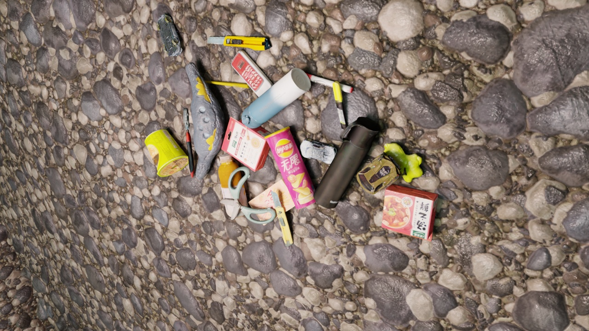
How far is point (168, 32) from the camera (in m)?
1.20
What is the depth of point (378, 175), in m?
0.97
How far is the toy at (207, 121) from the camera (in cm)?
121.7
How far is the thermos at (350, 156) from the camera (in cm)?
102.4
